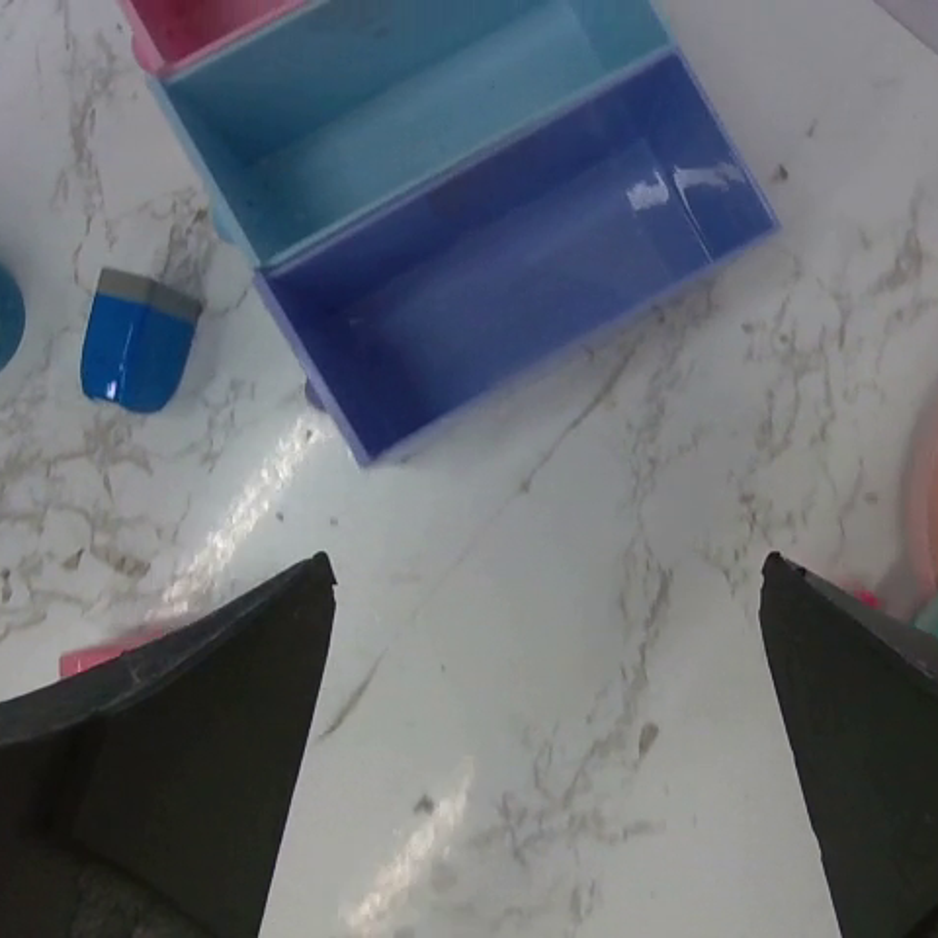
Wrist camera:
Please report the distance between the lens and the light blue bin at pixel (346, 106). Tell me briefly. About 32.5 centimetres from the camera.
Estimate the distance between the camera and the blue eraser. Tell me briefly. Estimated at 28.7 centimetres.
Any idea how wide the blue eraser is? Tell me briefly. Probably around 3.9 centimetres.
